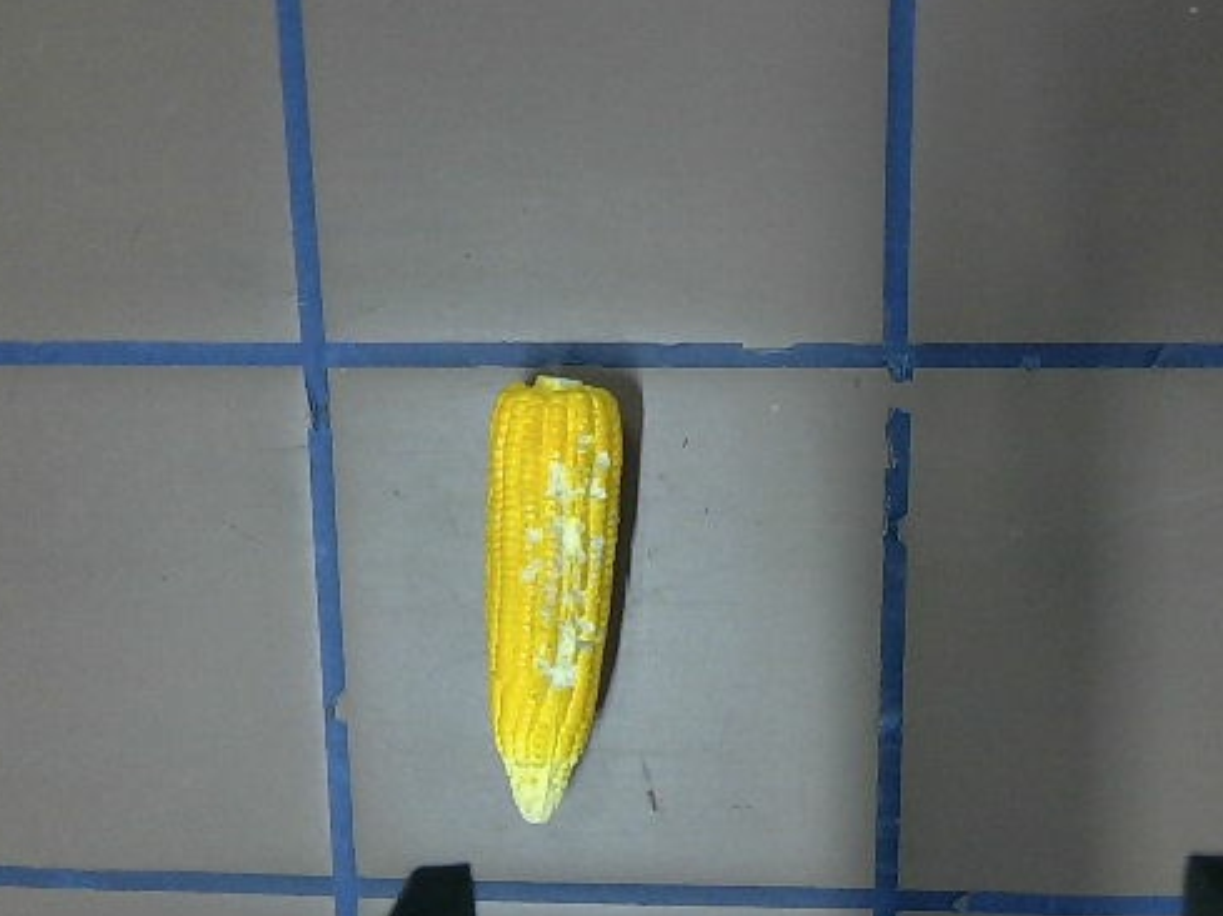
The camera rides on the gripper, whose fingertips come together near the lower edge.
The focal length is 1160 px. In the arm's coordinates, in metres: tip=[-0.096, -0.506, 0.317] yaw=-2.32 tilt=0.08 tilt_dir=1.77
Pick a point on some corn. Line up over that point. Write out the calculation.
Corn: at (558, 429)
Going straight down, the gripper lands at: (797, 477)
Error right in the image ≈ -0.090 m
Error up in the image ≈ 0.025 m
Image right, in the arm's axes = (cos(yaw), sin(yaw)) = (cos(-2.32), sin(-2.32)) = (-0.681, -0.732)
Image up, in the arm's axes = (-sin(yaw), cos(yaw)) = (0.732, -0.681)
Move = error right · image right + error up · image up = -0.090 · (-0.681, -0.732) + 0.025 · (0.732, -0.681) = (0.080, 0.049) m
New position = tip + move = (-0.096, -0.506) + (0.080, 0.049) = (-0.016, -0.457) m
Length of the move = √(0.080² + 0.049²) = 0.094 m
Lined up before moving (within 0.02 m)? 0.094 ≥ 0.02, so no
